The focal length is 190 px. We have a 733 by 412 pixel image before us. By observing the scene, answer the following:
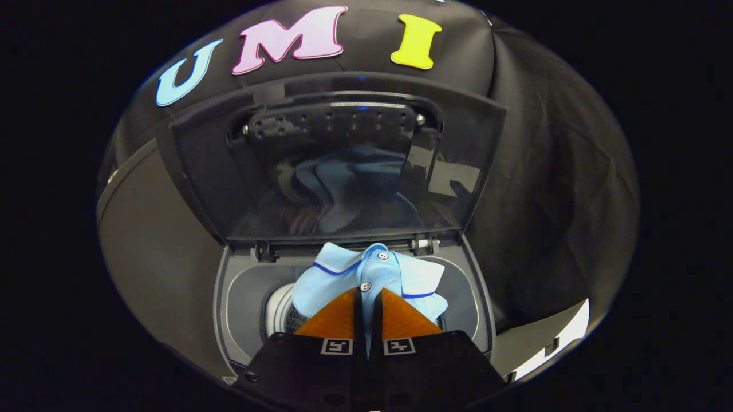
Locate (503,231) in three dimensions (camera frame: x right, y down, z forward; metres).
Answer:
(0.557, 0.085, 0.639)

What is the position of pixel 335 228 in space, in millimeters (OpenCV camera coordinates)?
(-43, 21, 231)

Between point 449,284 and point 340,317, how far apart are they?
0.737ft

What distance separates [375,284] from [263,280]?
0.205m

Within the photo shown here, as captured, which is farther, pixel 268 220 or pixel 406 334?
pixel 268 220

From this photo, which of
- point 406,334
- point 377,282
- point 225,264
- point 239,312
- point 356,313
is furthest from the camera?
point 225,264

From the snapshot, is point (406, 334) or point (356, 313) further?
point (356, 313)

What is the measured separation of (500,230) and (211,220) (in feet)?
2.942

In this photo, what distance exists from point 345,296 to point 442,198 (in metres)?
0.170

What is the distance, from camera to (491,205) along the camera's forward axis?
0.667 metres

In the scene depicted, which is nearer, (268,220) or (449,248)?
(268,220)

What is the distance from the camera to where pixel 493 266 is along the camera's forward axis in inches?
28.10

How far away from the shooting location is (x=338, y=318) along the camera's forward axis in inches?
3.67

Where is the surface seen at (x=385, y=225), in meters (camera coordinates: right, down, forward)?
(0.020, 0.018, 0.238)

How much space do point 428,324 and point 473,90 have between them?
0.830 m

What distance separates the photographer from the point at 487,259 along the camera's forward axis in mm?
743

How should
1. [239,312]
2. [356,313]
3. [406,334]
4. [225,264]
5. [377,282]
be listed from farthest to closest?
[225,264], [239,312], [377,282], [356,313], [406,334]

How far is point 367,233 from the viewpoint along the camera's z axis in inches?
9.56

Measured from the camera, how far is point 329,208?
0.683 feet

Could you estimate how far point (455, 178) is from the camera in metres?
0.201

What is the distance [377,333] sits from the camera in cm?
7.9

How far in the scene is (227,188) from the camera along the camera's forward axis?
0.166m

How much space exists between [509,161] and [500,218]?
0.893 ft
